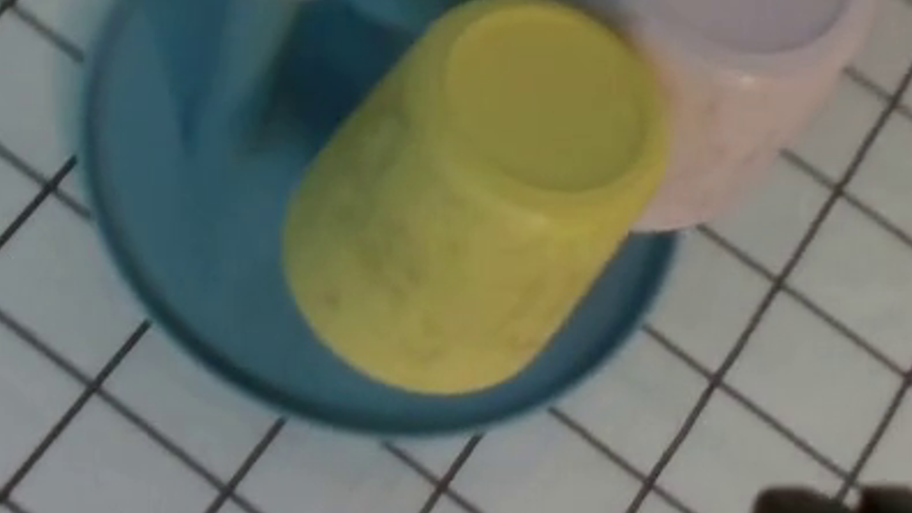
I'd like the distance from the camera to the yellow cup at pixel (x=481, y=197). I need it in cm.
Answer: 28.1 cm
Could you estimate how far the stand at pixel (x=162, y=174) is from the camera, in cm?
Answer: 42.3 cm
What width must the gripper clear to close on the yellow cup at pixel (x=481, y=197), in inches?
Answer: 2.5 in
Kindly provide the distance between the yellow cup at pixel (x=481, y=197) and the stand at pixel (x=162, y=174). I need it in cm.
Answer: 16.2 cm
